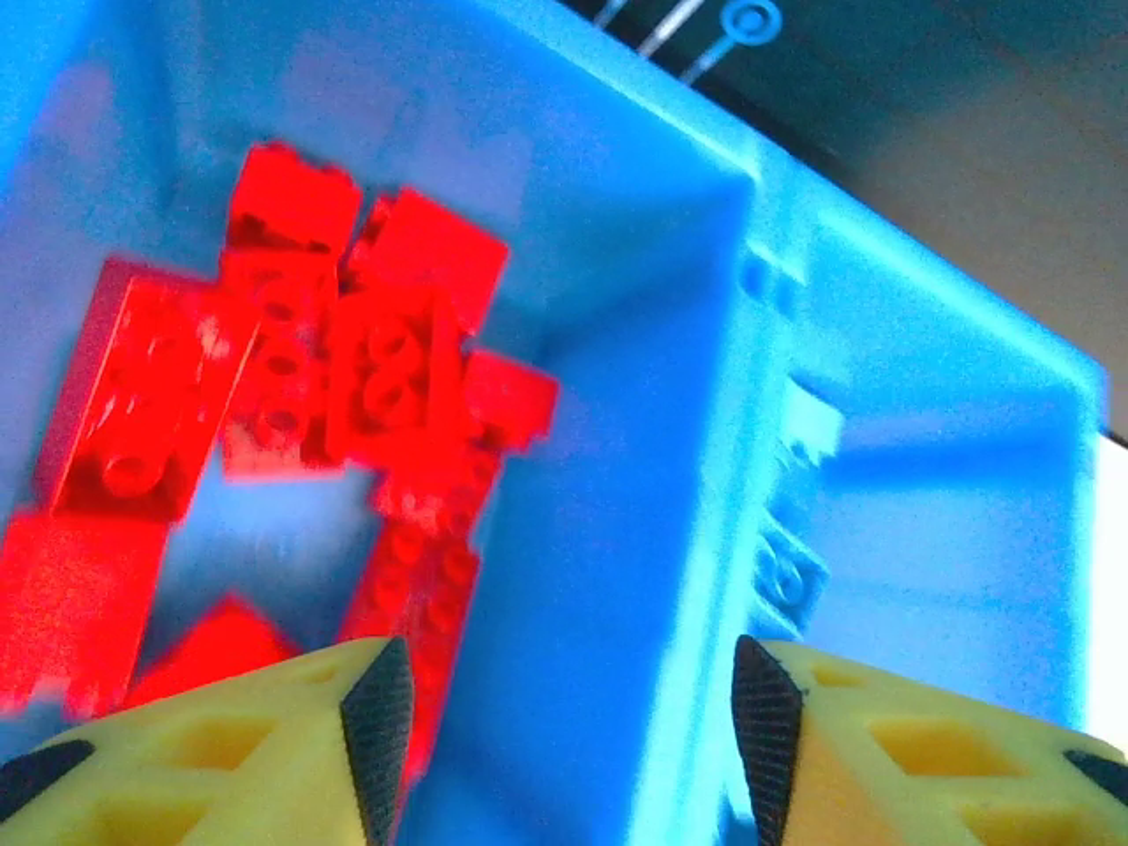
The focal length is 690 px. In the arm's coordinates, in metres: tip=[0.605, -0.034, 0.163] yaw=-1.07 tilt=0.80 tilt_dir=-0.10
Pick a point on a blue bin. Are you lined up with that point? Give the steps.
Blue bin: pixel (711, 503)
Going straight down, the gripper lands at: (367, 602)
Gap right in the picture ≈ 0.053 m
Gap up in the picture ≈ 0.026 m
Picture right, in the arm's axes = (cos(yaw), sin(yaw)) = (cos(-1.07), sin(-1.07)) = (0.480, -0.877)
Picture up, in the arm's axes = (-sin(yaw), cos(yaw)) = (0.877, 0.480)
Move = gap right × picture right + gap up × picture up = 0.053 × (0.480, -0.877) + 0.026 × (0.877, 0.480) = (0.048, -0.034) m
New position = tip + move = (0.605, -0.034) + (0.048, -0.034) = (0.653, -0.068) m
Length of the move = √(0.048² + (-0.034)²) = 0.059 m
Lined up (within 0.02 m)? 0.059 ≥ 0.02, so no
